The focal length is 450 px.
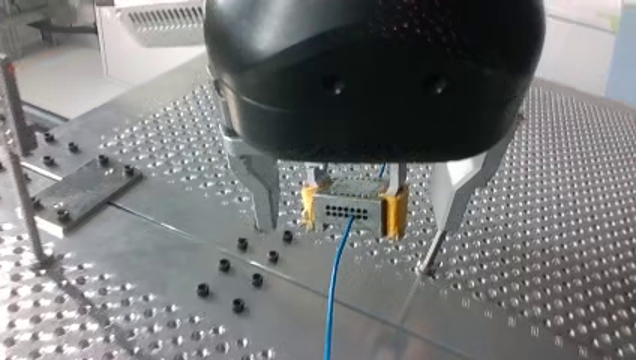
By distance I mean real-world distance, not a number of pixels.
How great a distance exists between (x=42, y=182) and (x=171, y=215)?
123mm

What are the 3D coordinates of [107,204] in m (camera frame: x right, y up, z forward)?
(-0.195, -0.010, 0.413)

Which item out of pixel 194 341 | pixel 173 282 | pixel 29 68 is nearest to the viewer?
pixel 194 341

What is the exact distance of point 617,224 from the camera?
53.6cm

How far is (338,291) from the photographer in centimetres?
38.5

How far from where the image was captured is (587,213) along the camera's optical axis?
543mm

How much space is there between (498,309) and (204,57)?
1.792 feet

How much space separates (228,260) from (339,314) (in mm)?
102

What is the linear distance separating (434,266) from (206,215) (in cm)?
22.0

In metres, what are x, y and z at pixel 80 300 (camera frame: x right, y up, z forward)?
(-0.174, -0.077, 0.329)

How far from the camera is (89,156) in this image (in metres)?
0.46

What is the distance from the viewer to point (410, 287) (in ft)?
1.33

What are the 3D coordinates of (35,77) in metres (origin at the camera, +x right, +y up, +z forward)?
(-1.171, 0.476, 1.858)

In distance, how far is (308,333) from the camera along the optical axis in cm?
34.6

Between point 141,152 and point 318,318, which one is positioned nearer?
point 318,318

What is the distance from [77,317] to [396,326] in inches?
9.31

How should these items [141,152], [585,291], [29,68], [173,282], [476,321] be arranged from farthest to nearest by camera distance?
[29,68], [141,152], [585,291], [476,321], [173,282]

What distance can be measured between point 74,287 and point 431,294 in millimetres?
287

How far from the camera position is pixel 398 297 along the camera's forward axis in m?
0.39

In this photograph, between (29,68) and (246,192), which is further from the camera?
(29,68)

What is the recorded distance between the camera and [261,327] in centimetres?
34.1

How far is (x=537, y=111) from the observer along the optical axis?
29.94 inches

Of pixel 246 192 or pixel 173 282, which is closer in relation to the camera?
pixel 173 282
